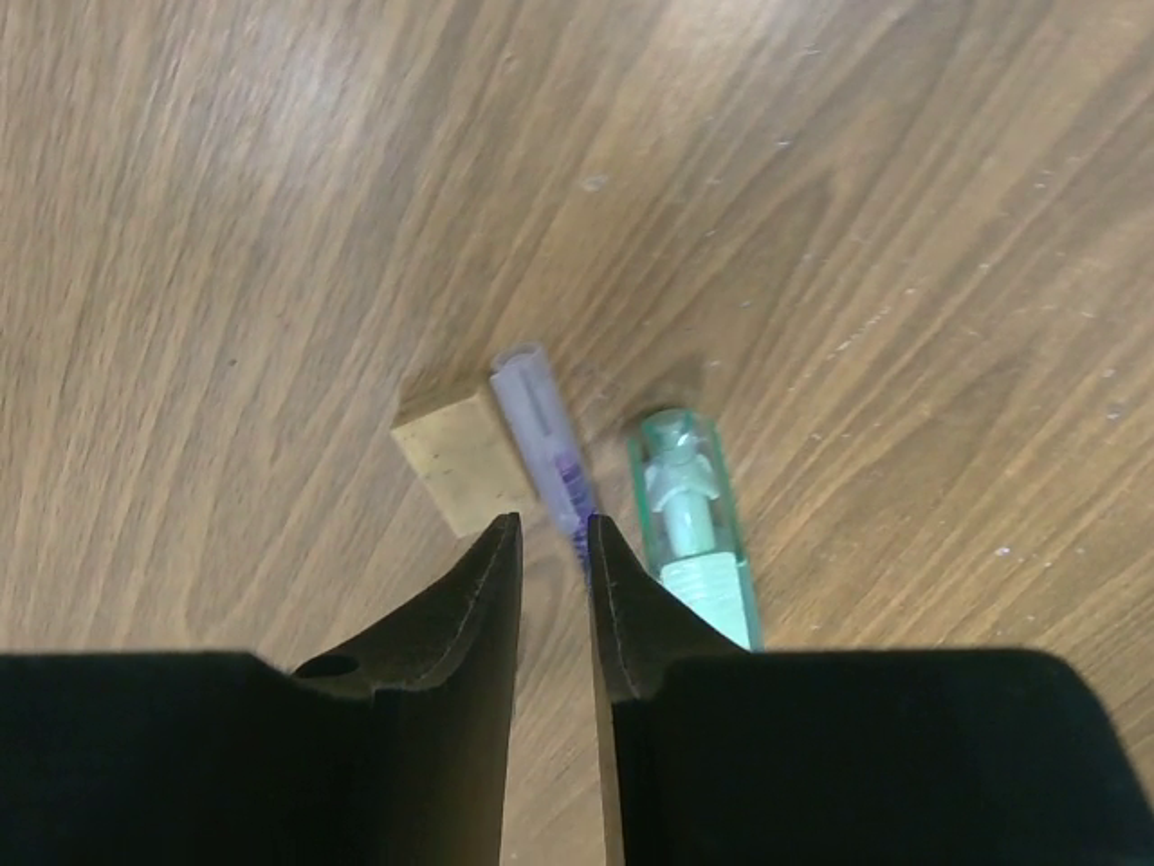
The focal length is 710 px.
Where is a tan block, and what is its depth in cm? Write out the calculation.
Pixel: (451, 433)
Edge pixels: (421, 477), (508, 438)
Span in pixels = √((508 − 421)² + (477 − 438)²) = 95 px
Actual span ≈ 2.2 cm
Distance = focal length × actual span / span in pixels = 710 × 2.2 / 95 = 16.4 cm
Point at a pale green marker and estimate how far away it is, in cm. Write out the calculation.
Pixel: (695, 551)
Edge pixels: (645, 545), (736, 524)
Span in pixels = √((736 − 645)² + (545 − 524)²) = 93 px
Actual span ≈ 2.3 cm
Distance = focal length × actual span / span in pixels = 710 × 2.3 / 93 = 17.6 cm
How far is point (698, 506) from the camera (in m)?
0.167
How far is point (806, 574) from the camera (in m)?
0.194
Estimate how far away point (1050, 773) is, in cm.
3.0
